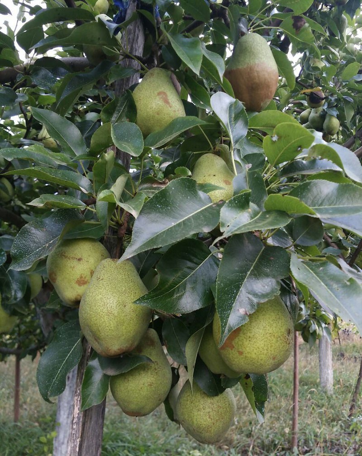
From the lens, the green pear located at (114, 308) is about 26.7 inches away.
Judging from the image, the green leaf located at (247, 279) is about 4.2 inches long.
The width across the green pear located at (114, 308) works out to 3.1 inches.
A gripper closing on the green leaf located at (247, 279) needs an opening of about 2.5 inches.
